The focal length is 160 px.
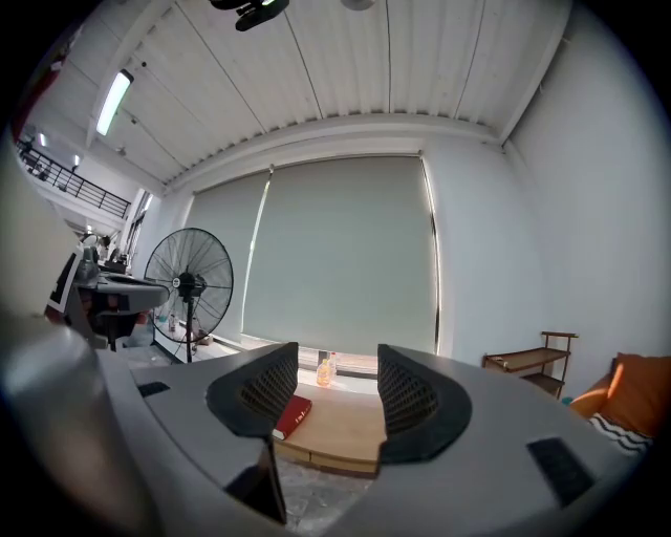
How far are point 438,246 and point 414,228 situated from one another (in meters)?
0.262

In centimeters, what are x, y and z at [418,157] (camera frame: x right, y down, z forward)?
(87.8, -118.8, 141.1)

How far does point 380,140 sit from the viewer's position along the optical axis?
1336mm

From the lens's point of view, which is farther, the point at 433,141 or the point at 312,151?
the point at 312,151

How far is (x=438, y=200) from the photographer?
1.162m

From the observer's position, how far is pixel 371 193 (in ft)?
4.634

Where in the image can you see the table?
(341,425)

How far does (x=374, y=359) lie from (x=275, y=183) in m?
2.121

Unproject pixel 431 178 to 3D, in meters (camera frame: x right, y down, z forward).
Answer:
(0.888, -0.837, 1.263)

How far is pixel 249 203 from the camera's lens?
168.3 cm

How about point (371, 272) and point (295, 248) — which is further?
point (295, 248)

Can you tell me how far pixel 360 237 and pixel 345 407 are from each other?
122.9cm

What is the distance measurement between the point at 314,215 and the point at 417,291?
1148 millimetres

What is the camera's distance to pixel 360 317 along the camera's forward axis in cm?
120.3

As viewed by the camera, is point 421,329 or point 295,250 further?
point 295,250

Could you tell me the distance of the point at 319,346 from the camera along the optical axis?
1209 millimetres

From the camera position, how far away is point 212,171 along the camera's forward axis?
5.788 feet

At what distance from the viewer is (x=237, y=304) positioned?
142.8 centimetres
